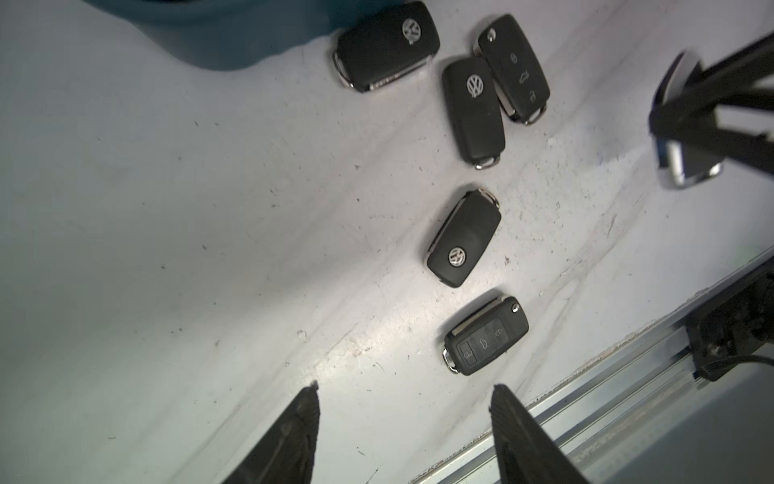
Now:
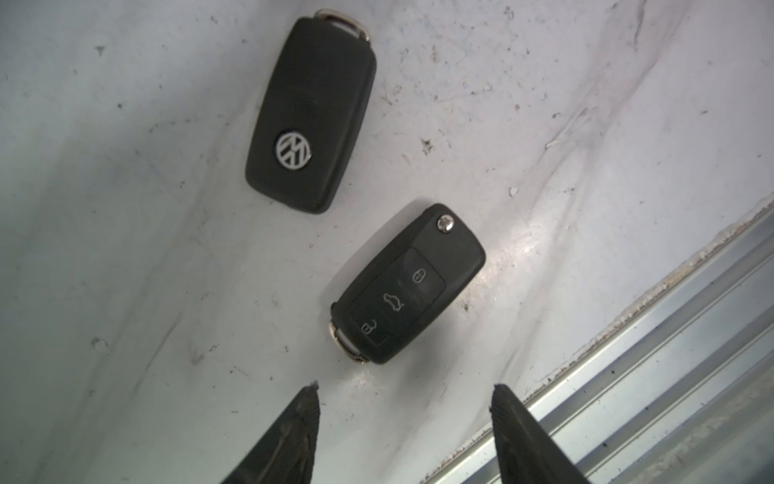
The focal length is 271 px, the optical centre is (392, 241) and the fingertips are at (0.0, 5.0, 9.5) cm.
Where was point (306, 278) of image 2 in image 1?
[430, 318]
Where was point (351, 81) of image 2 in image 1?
[489, 228]
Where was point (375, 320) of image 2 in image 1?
[472, 351]
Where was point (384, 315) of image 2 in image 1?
[477, 349]
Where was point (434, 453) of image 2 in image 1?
[471, 433]
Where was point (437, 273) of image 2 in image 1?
[506, 332]
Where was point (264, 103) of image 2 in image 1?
[441, 224]
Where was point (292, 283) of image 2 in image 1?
[422, 319]
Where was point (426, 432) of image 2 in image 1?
[469, 420]
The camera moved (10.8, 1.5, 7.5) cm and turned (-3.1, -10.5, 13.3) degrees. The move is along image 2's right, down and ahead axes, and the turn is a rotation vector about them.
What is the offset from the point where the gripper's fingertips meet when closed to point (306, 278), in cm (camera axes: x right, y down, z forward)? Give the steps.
In image 1: (430, 318)
Lens distortion: small
Corrected for the turn = (430, 318) rotated by (3.1, 10.5, -13.3) degrees = (497, 289)
Disparity in x = 497 - 306 = 191 px
Pixels from centre = 497 - 392 = 105 px
Depth = (focal length * move right - pixels from centre * move ahead) / disparity = (271 * 10.8 - 105 * 7.5) / 191 = (2926.8 - 787.5) / 191 = 2139.3 / 191 = 11.2 cm
Right of the camera = (x - centre x) * depth / focal length = (306 - 392) * 11.2 / 271 = -3.6 cm
Down from the camera = (y - centre y) * depth / focal length = (278 - 241) * 11.2 / 271 = 1.5 cm
Offset = (right, down, depth) - fingertips = (-3.6, 1.5, 11.2) - (0.0, 5.0, 9.5) = (-3.6, -3.5, 1.7) cm
Would closing now pinch that exact spot? no
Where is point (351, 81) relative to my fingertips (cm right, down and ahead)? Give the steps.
In image 1: (489, 228)
Lens distortion: small
Corrected for the turn = (489, 228) rotated by (3.1, 10.5, -13.3) degrees = (542, 181)
Disparity in x = 542 - 351 = 191 px
Pixels from centre = 542 - 392 = 150 px
Depth = (focal length * move right - pixels from centre * move ahead) / disparity = (271 * 10.8 - 150 * 7.5) / 191 = (2926.8 - 1125) / 191 = 1801.8 / 191 = 9.4 cm
Right of the camera: about -1.5 cm
Down from the camera: about -5.2 cm
Offset = (right, down, depth) - fingertips = (-1.5, -5.2, 9.4) - (0.0, 5.0, 9.5) = (-1.5, -10.2, -0.1) cm
Would closing now pinch that exact spot? no
